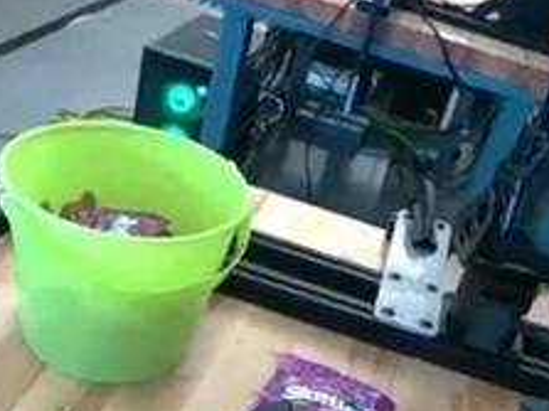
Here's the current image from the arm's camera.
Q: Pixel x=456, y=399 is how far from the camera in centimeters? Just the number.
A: 55
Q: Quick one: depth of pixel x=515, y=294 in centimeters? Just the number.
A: 56
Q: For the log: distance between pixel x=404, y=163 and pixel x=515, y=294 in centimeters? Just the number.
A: 228
